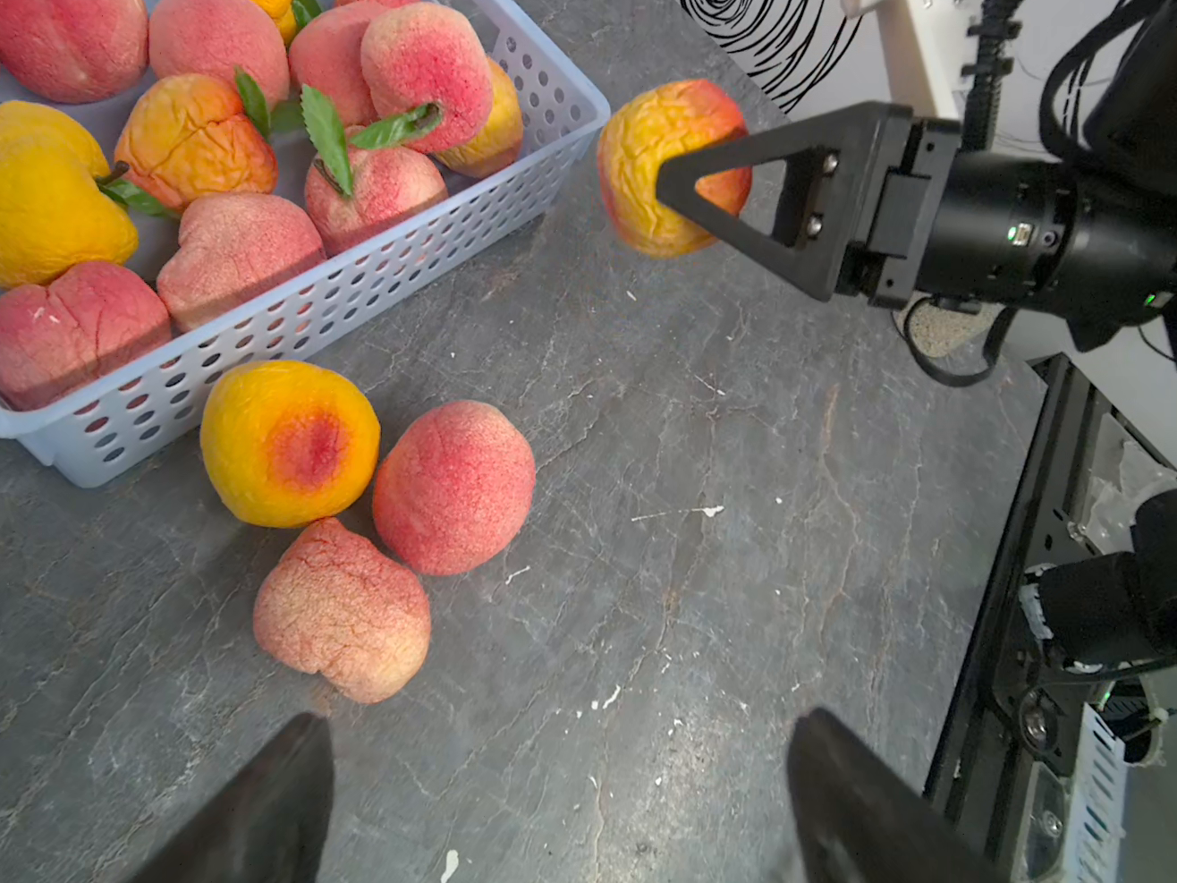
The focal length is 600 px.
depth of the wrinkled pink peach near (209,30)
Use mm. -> It's roughly 299 millimetres from the lens.
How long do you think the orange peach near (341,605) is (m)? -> close to 0.065 metres
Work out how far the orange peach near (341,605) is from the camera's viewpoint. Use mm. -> Its depth is about 222 millimetres.
